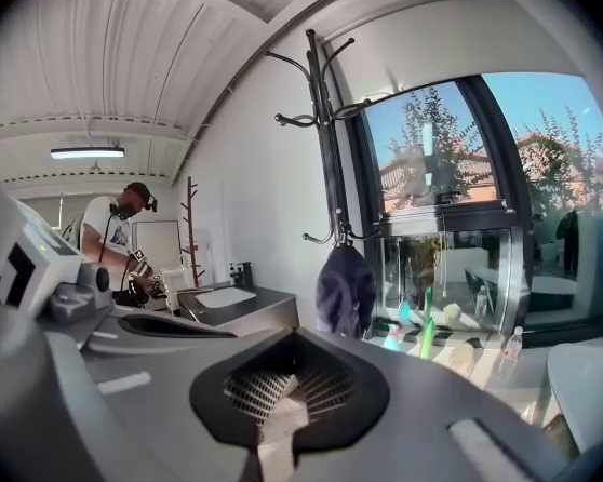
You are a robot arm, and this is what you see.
At what distance from the camera does point 178,145 appear?
Answer:
86.0 inches.
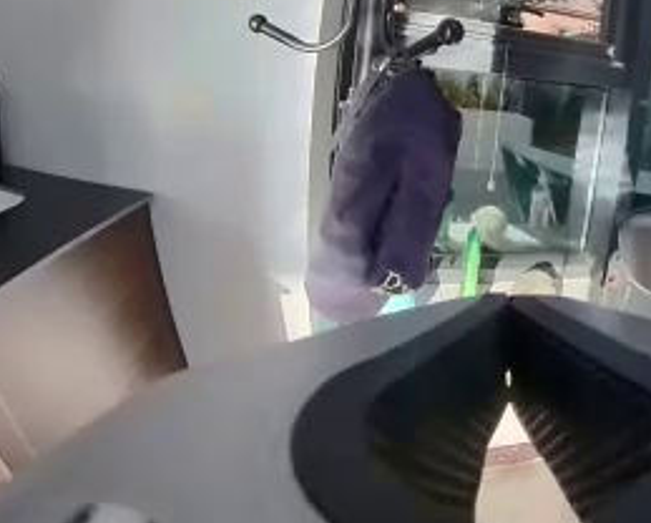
At what distance from the camera does point 586,104 appear?
Answer:
33.5 inches.
